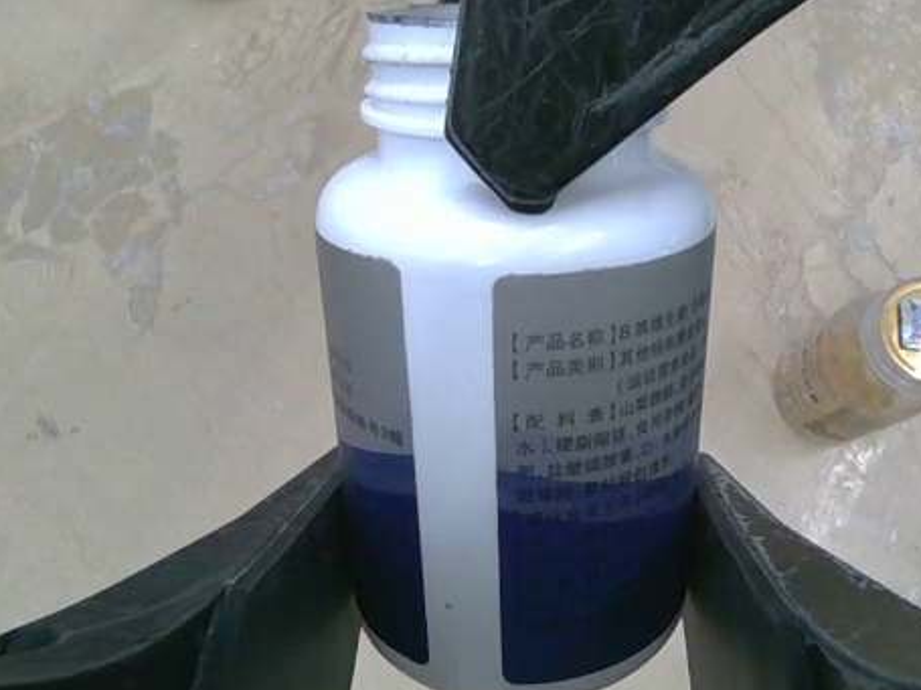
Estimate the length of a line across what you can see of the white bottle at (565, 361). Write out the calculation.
Real size ≈ 4.6 cm
Edges: (328, 343), (701, 372)
Size in the image = √((701 − 328)² + (372 − 343)²) = 374 px
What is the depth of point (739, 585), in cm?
8.9
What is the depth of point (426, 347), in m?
0.097
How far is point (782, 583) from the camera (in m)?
0.090
